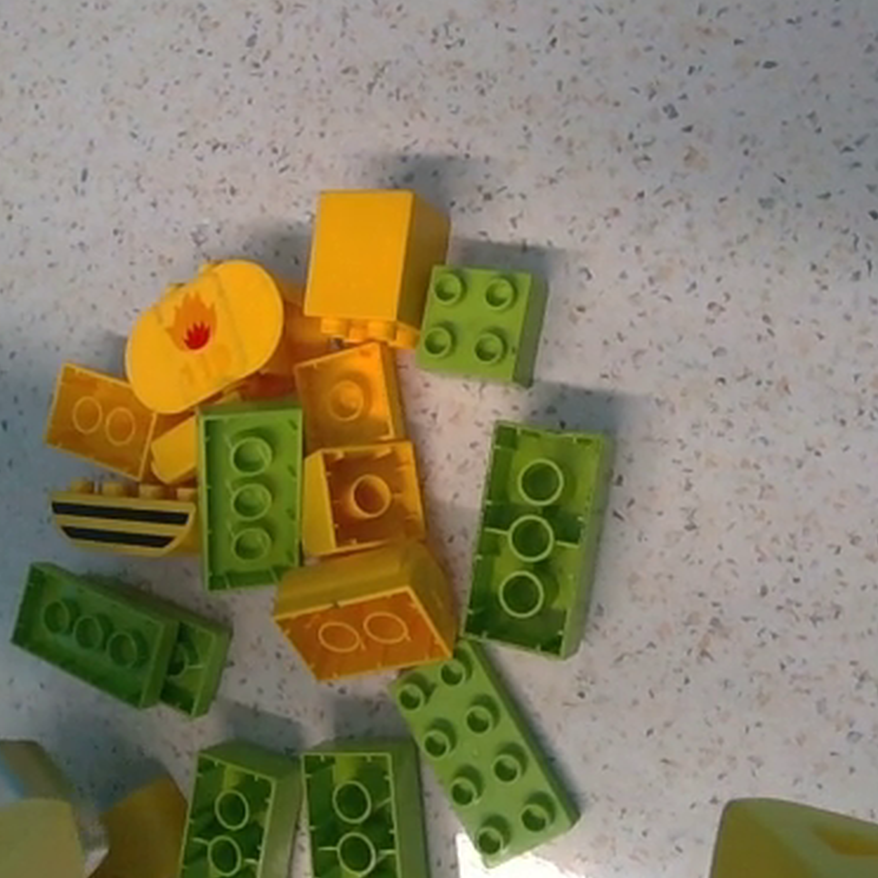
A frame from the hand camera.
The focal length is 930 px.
If the green brick at (510, 803) stays put and the green lego at (244, 808) is nudged so they separate, which way is the green lego at (244, 808) nudged, left or right, as the camera sees it?
Answer: left
To shrink the gap between the green lego at (244, 808) and the green brick at (510, 803), which way in the picture should the green lego at (244, 808) be slid, left or right?
Answer: right
